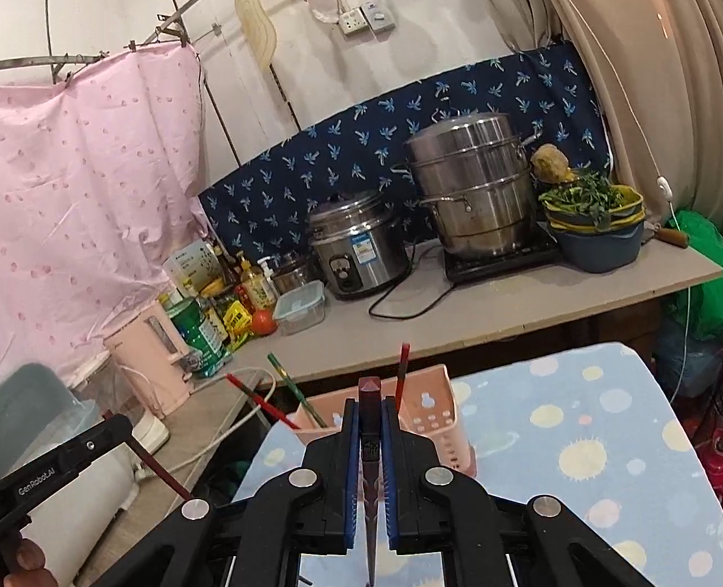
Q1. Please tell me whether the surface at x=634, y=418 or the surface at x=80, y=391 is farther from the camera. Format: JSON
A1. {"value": "surface at x=80, y=391"}

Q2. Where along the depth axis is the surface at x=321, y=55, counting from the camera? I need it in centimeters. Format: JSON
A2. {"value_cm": 102.9}

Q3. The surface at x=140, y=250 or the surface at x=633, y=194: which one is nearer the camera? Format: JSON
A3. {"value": "surface at x=633, y=194"}

